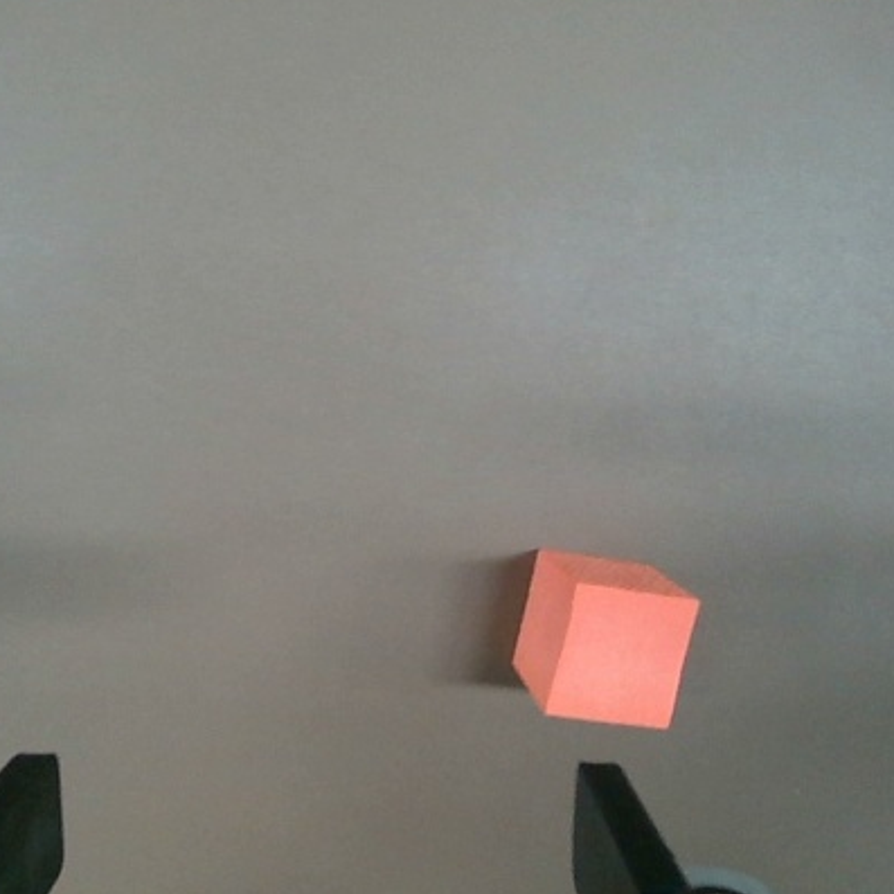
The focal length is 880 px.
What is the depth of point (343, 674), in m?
0.436
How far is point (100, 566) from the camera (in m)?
0.415
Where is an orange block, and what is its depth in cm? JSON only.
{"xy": [600, 656], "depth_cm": 38.5}
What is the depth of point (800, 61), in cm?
40.5
